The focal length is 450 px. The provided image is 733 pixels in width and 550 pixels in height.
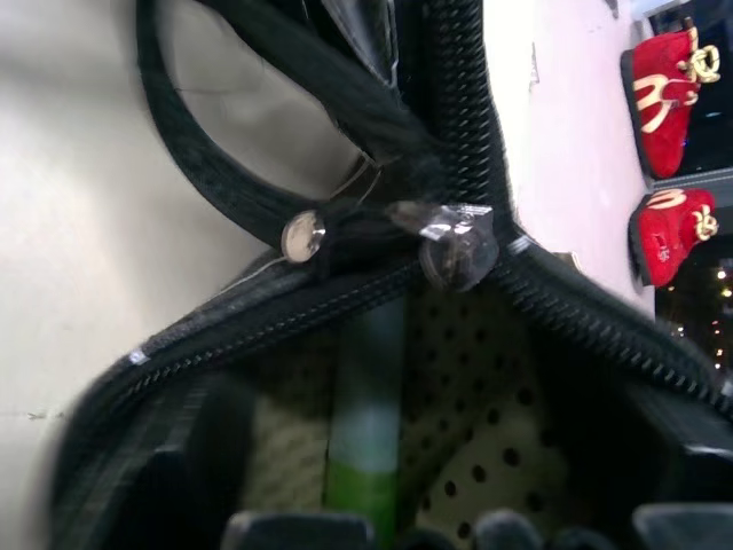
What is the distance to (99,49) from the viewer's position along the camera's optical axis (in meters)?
0.11

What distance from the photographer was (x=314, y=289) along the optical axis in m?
0.06

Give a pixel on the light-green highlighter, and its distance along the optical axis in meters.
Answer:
(364, 453), 0.090 meters

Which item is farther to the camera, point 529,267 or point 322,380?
point 322,380

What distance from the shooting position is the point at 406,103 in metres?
0.06

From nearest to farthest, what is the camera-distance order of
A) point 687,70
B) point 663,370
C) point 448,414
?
point 663,370 → point 448,414 → point 687,70

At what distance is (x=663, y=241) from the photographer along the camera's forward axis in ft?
1.56

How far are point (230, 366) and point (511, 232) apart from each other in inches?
1.73

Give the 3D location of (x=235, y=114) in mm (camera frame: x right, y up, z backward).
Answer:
(-36, 46, -129)

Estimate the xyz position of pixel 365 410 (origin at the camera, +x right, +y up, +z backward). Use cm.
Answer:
(0.1, -2.8, -9.2)

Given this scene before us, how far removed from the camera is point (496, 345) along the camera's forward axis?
79mm

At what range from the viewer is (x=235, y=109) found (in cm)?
12.9

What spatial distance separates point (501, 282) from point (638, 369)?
2.2 cm

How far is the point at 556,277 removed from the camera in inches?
2.48

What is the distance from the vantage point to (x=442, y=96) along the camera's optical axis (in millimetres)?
61

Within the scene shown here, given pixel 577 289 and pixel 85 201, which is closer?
pixel 577 289

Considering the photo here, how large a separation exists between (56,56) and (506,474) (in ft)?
0.43

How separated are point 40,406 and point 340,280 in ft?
0.26
